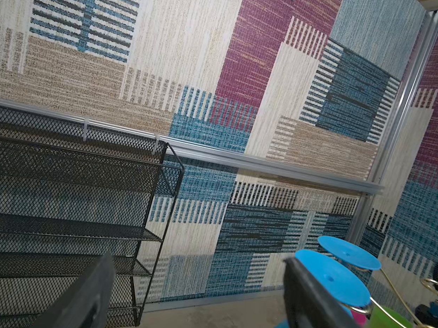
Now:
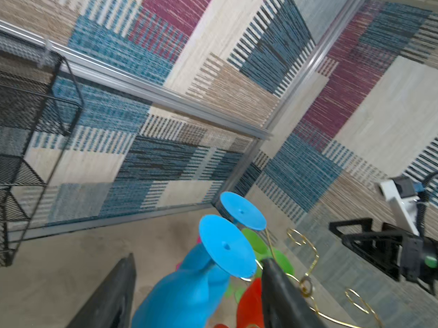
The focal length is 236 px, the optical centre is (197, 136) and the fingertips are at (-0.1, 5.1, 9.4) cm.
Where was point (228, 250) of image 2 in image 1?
[331, 281]
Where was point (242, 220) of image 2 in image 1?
[350, 260]
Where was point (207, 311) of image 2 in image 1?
out of view
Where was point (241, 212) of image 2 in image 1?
[347, 255]
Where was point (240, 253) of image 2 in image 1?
[345, 285]
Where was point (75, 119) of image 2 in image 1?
[178, 188]
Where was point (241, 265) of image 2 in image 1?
[348, 294]
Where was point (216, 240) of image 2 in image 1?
[318, 272]
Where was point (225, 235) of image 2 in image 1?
[327, 268]
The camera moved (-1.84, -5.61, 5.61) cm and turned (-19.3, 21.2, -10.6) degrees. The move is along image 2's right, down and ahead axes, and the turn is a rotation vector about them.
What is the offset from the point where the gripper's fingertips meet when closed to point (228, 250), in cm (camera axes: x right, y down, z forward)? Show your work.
Same point in image 1: (331, 281)
Lens distortion: small
Without the rotation = (331, 281) rotated by (19.3, -21.2, 10.6) degrees = (207, 188)
Disparity in y = 188 − 250 = -62 px
Pixels from centre = 188 − 136 = 52 px
Depth = (focal length × move down − pixels from centre × move ahead) ÷ disparity = (236 × (-5.61) − 52 × 5.61) ÷ (-62) = (-1323.96 − 291.72) ÷ (-62) = -1615.68 ÷ (-62) = 26.1 cm
Right of the camera ≈ 3.4 cm
Down from the camera ≈ 11.8 cm
Offset = (right, down, depth) − fingertips = (3.4, 11.8, 26.1) − (-0.1, 5.1, 9.4) = (3.5, 6.7, 16.7) cm
Between the fingers? no
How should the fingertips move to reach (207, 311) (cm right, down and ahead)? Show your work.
Same point in image 1: out of view, so can't triangulate
Depth by eye ≈ 27.5 cm
Right of the camera ≈ 1.3 cm
Down from the camera ≈ 19.1 cm
Offset = (right, down, depth) − fingertips = (1.3, 19.1, 27.5) − (-0.1, 5.1, 9.4) = (1.4, 14.0, 18.1) cm
Between the fingers? no
